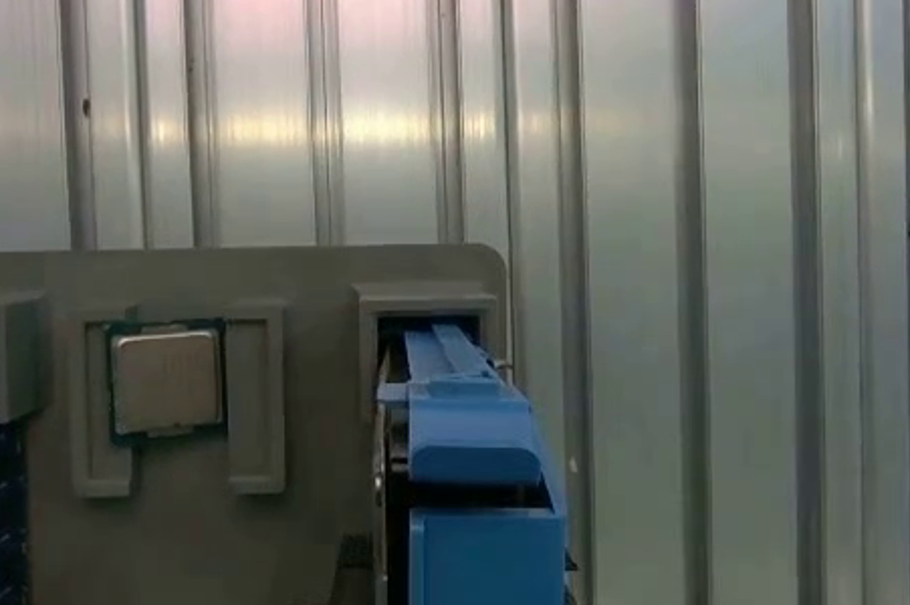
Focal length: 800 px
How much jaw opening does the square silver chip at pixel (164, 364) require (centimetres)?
3.2
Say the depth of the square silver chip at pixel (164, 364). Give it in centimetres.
24.5
